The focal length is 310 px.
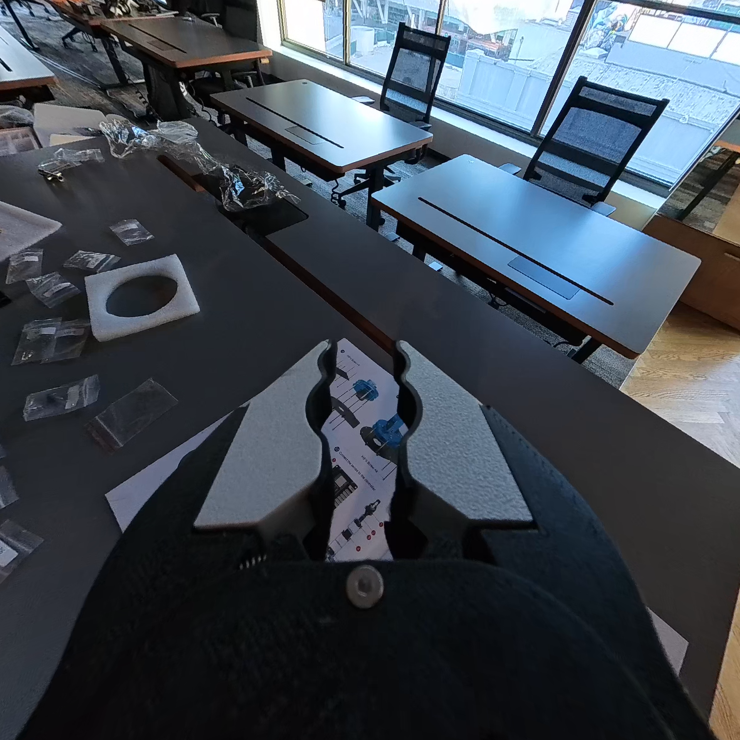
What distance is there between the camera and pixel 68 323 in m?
0.382

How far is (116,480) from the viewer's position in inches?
11.28

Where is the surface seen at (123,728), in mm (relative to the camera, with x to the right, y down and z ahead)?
(-30, 43, 38)

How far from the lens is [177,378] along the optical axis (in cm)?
35.2

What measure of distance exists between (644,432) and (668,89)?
314.4 cm

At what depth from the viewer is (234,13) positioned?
2.500m

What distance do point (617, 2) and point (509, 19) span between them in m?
0.762

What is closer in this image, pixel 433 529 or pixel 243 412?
pixel 433 529

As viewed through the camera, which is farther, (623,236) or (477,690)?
(623,236)

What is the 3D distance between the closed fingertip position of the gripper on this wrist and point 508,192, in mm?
1752

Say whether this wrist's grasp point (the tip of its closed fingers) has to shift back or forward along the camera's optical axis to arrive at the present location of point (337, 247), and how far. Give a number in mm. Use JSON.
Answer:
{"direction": "forward", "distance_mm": 359}

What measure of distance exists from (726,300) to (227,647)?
301.0cm

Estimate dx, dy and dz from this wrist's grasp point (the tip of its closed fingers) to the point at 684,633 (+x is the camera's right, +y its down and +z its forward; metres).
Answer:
(0.255, 0.226, 0.097)

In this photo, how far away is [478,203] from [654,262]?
0.759 metres

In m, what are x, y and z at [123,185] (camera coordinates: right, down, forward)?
(-0.454, -0.339, 0.572)

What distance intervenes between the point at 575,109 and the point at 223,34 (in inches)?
109.05

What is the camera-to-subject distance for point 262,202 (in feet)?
1.852

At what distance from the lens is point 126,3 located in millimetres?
2817

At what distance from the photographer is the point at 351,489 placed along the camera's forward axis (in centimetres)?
28.7

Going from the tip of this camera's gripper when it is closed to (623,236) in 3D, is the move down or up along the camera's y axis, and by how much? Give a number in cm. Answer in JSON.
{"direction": "up", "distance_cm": 57.6}

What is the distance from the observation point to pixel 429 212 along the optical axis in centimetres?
137.1

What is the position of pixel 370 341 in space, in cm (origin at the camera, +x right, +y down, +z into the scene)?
(0.1, -3.7, 40.4)

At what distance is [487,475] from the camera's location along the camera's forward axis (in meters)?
0.073

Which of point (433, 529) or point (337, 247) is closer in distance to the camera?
point (433, 529)

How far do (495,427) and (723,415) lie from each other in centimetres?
241.3

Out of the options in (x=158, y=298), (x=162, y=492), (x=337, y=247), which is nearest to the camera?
(x=162, y=492)

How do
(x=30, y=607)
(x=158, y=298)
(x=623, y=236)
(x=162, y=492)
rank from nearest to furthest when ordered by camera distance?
(x=162, y=492), (x=30, y=607), (x=158, y=298), (x=623, y=236)
